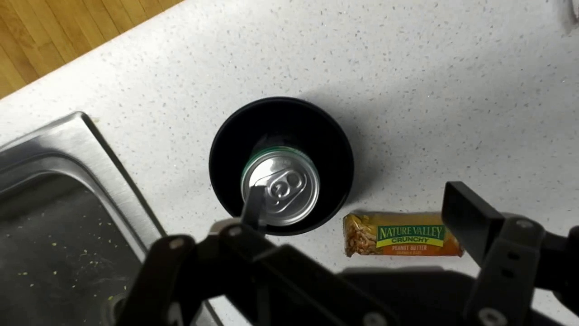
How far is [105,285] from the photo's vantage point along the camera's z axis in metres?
0.40

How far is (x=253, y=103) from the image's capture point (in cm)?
26.9

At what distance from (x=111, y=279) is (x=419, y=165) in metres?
0.37

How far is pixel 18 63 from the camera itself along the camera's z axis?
4.007ft

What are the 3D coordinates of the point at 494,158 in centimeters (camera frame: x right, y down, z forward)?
(19.7, -0.5, 32.3)

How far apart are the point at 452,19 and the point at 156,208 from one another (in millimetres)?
340

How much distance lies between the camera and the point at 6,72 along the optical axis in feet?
4.04

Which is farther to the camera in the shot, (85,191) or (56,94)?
(85,191)

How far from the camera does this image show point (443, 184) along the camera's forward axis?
0.33 m

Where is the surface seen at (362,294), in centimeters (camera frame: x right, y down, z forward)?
(1.7, 3.1, 7.8)

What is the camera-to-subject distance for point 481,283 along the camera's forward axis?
8.2 cm

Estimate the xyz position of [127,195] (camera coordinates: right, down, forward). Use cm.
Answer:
(-17.4, 3.4, 35.1)

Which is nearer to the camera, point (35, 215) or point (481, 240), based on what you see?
point (481, 240)

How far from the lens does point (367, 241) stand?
1.084 feet

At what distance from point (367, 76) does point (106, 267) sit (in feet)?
1.18

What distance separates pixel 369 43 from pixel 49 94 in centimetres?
31.1

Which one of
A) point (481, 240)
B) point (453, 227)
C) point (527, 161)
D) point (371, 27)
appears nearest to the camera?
point (481, 240)

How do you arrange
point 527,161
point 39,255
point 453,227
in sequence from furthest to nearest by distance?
point 39,255 > point 527,161 > point 453,227

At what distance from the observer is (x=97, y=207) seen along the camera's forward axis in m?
0.36

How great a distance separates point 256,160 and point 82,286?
0.32 m

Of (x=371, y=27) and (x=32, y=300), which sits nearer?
(x=371, y=27)

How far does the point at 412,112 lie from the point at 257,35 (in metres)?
0.16

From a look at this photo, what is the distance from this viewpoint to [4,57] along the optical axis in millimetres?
1216
